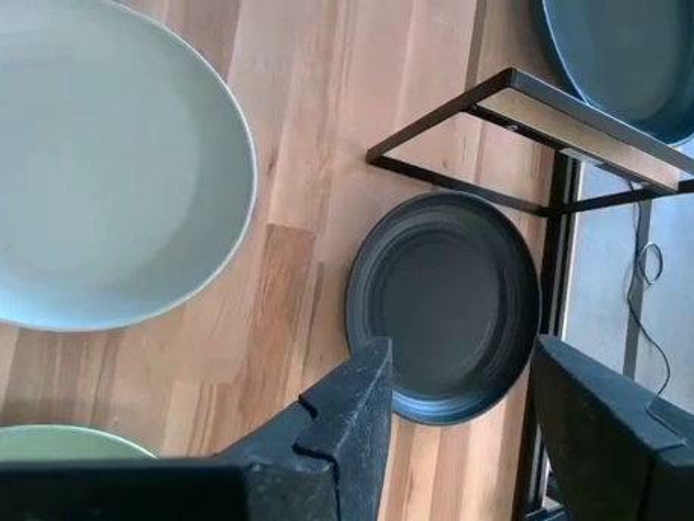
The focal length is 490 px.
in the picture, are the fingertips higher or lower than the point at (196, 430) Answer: higher
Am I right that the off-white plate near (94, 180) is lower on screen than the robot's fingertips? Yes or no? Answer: no
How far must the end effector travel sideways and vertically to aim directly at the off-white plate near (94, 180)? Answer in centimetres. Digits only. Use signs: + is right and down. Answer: (-21.7, -0.2)
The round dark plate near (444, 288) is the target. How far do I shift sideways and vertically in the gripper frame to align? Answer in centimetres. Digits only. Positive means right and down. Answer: (1.0, 11.1)
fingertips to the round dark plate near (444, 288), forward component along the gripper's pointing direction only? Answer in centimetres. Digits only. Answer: 30.9
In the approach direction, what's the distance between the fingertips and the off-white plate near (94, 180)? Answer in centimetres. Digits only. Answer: 21.2
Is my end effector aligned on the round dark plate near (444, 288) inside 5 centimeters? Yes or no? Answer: no
